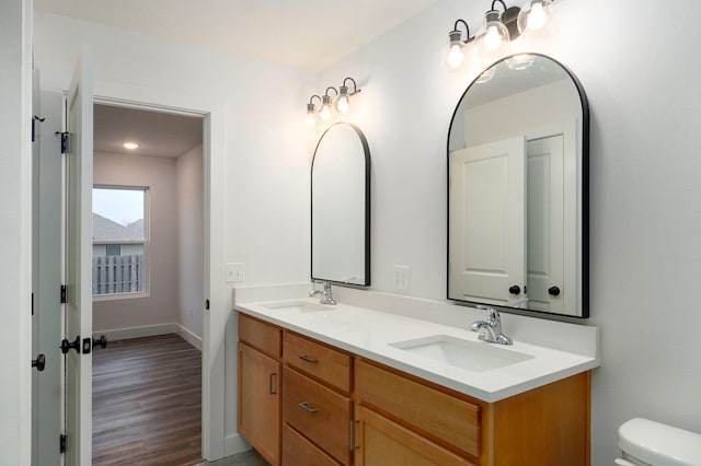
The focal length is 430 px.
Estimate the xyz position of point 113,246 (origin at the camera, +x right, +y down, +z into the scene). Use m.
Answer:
(-3.11, 0.18, 5.64)

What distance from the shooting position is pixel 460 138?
192 cm

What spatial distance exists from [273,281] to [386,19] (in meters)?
1.68

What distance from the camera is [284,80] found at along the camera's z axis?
285 cm

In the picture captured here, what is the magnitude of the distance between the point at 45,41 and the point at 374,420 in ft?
7.76

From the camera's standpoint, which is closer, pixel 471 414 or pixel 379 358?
pixel 471 414

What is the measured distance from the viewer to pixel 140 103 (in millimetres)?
2363

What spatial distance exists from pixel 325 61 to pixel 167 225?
3963mm

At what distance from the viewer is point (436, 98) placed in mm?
2074

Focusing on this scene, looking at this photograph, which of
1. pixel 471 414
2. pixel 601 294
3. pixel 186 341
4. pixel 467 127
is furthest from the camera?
pixel 186 341

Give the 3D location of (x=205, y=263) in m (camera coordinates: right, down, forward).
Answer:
(-0.88, 0.18, 2.60)

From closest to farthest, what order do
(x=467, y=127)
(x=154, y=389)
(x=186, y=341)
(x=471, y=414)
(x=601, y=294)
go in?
(x=471, y=414) → (x=601, y=294) → (x=467, y=127) → (x=154, y=389) → (x=186, y=341)

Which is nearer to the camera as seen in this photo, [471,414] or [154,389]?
[471,414]

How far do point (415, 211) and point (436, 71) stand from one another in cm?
69

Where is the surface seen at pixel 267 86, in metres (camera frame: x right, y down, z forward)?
(-0.54, -0.95, 2.79)

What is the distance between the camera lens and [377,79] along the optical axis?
2455 mm

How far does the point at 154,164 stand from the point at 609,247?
559cm

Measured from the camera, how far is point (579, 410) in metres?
1.45

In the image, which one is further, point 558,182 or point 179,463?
point 179,463

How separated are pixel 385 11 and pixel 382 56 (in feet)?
0.91

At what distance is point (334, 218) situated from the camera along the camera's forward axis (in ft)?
8.98

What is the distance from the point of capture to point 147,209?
576cm

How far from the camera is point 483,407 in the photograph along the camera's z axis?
45.9 inches
